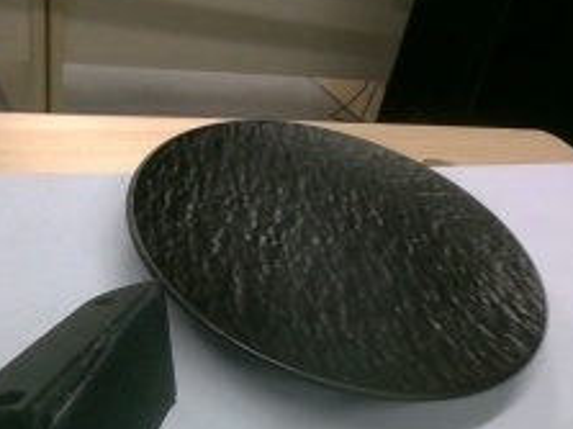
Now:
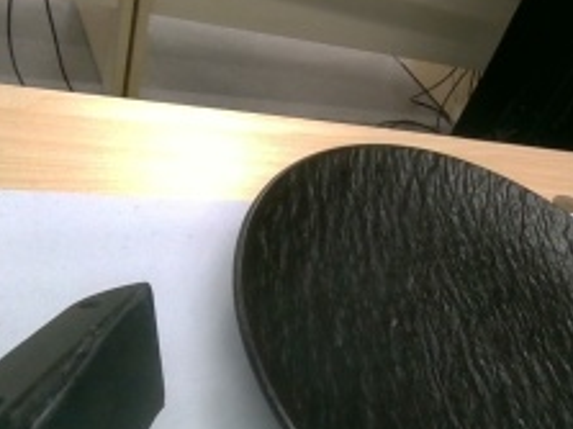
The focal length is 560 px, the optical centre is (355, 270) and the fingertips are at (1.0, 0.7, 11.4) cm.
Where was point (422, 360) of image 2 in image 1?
[285, 263]
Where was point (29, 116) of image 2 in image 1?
out of view
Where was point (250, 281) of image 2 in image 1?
[139, 211]
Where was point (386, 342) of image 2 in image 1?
[256, 253]
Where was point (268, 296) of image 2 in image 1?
[155, 221]
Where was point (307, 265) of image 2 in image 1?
[188, 205]
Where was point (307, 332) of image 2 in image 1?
[188, 244]
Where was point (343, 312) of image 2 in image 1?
[219, 234]
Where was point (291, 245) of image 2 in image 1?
[174, 191]
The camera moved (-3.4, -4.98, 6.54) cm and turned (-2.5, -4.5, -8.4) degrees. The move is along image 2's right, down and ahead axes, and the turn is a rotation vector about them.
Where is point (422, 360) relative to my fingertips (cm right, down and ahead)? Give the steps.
In image 1: (285, 263)
Lens distortion: small
Without the rotation = (285, 263) rotated by (2.5, 4.5, 8.4) degrees = (333, 232)
Shift in y = 232 - 360 = -128 px
Pixels from centre = 232 - 270 = -38 px
Depth = (focal length × move down - pixels from centre × move ahead) / shift = (560 × (-4.98) - (-38) × 6.54) / (-128) = (-2788.8 - (-248.52)) / (-128) = -2540.28 / (-128) = 19.8 cm
Right of the camera = (x - centre x) × depth / focal length = (422 - 355) × 19.8 / 560 = 2.4 cm
Down from the camera = (y - centre y) × depth / focal length = (360 - 270) × 19.8 / 560 = 3.2 cm
From the fingertips = (right, down, depth) - fingertips = (2.4, 3.2, 19.8) - (1.0, 0.7, 11.4) = (1.4, 2.5, 8.4) cm
Between the fingers? no
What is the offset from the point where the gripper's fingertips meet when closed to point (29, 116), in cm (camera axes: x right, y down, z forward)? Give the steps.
In image 1: out of view, so can't triangulate
Depth by eye ≈ 25.3 cm
Right of the camera ≈ -14.9 cm
Down from the camera ≈ -7.0 cm
From the fingertips = (right, down, depth) - fingertips = (-14.9, -7.0, 25.3) - (1.0, 0.7, 11.4) = (-15.9, -7.7, 13.9) cm
Between the fingers? no
